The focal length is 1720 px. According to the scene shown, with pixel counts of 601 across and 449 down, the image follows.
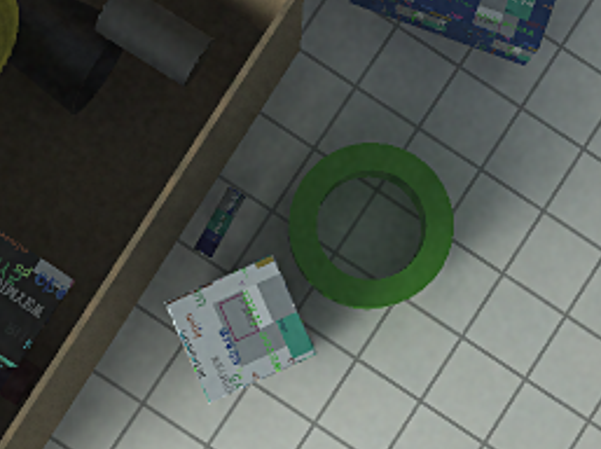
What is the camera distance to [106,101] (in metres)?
1.240

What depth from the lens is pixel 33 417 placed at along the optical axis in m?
1.054

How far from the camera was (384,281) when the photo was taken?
1.188 metres

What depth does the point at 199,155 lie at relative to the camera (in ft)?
3.444

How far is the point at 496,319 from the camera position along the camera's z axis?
1235 mm
